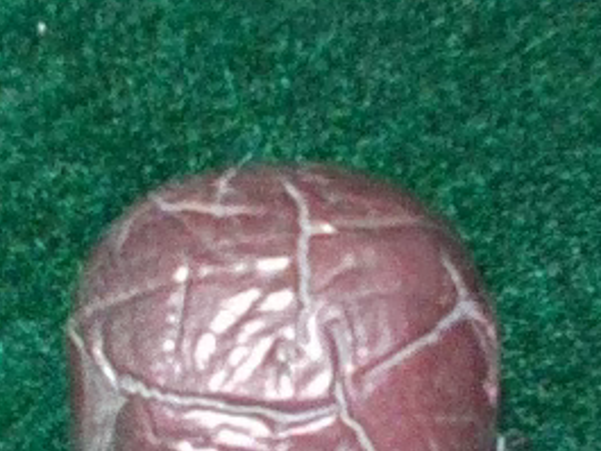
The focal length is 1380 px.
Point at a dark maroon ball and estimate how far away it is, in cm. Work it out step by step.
Location: (286, 341)
Opposite edges: (74, 419), (497, 393)
Size in the image = sqrt((497 - 74)^2 + (419 - 393)^2) = 424 px
True size: about 4.8 cm
Depth = focal length * true size / size in the image = 1380 * 4.8 / 424 = 15.6 cm
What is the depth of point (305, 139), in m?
0.21
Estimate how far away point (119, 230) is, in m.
0.16
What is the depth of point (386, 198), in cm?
16.0
